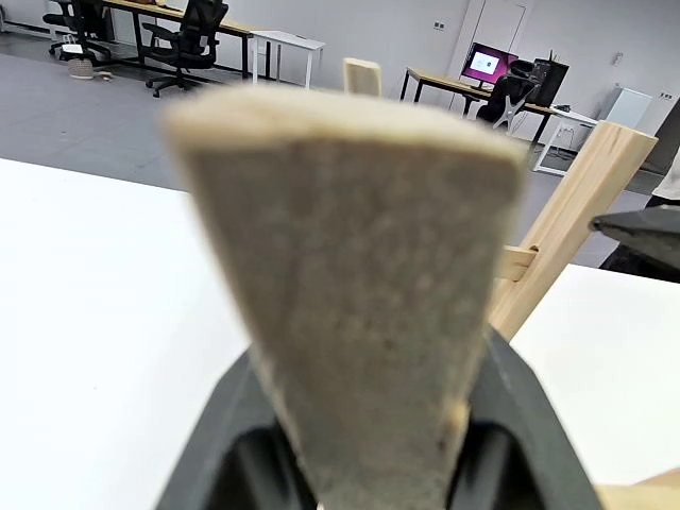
(1) the point at (x=43, y=419) further than 9 cm from cam
(Y/N)
Solution: Y.
(2) Estimate depth: the point at (x=262, y=295).
Solution: About 5 cm.
(3) Determine whether the point at (x=398, y=468) is positioned at a distance of less than 10 cm from the camera. (Y/N)
Solution: Y.
